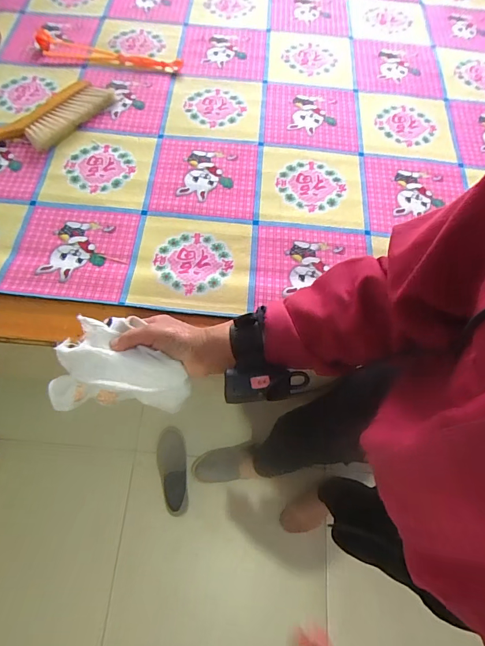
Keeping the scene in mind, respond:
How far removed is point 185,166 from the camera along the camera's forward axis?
794 millimetres

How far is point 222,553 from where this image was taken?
1.061 meters

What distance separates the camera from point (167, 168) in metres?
0.788

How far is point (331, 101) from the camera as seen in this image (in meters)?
0.898

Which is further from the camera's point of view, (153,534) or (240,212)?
(153,534)

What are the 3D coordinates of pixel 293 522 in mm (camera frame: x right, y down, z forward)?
(141, 562, 1046)

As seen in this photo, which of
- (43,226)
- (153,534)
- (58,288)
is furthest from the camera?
(153,534)

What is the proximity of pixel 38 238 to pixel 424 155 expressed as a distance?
32.27 inches

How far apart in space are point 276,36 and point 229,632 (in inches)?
60.75

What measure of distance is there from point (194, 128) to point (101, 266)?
0.402 m

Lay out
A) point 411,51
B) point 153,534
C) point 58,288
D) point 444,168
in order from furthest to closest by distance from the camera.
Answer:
point 153,534 > point 411,51 > point 444,168 > point 58,288

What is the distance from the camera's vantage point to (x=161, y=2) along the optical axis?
98.5 cm

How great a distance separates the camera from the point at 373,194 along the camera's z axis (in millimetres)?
796

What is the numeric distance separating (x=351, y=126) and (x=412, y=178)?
18.6cm

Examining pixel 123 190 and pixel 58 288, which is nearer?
pixel 58 288

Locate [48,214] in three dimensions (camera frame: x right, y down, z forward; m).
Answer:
(-0.374, -0.208, 0.707)

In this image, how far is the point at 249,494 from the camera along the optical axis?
110.4 cm

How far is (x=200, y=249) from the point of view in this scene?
71.4cm

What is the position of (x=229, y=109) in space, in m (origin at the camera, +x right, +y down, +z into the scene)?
(-0.033, -0.492, 0.872)

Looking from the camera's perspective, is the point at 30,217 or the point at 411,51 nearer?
the point at 30,217

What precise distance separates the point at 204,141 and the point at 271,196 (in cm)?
20.6

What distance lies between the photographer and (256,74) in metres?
0.918

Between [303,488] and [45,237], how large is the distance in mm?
920
